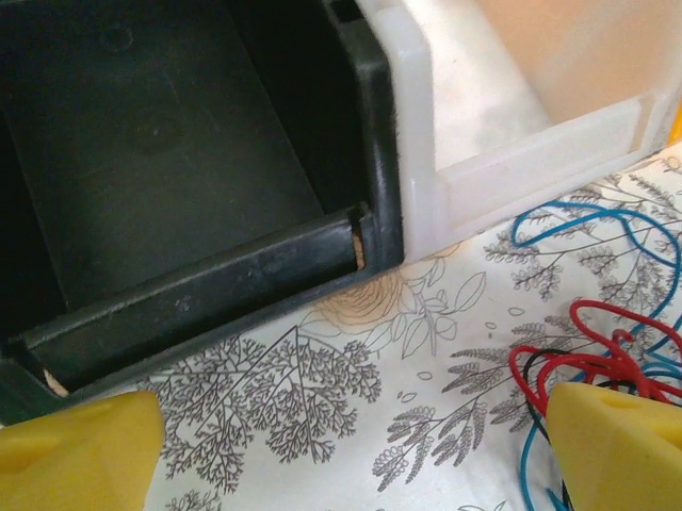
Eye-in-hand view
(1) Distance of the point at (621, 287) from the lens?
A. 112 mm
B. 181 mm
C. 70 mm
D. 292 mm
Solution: B
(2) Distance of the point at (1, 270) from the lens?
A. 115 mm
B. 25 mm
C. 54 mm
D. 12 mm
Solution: A
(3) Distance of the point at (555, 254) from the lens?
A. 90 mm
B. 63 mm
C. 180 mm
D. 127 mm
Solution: C
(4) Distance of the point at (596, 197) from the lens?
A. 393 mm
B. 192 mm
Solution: B
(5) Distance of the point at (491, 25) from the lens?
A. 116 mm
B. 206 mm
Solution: B
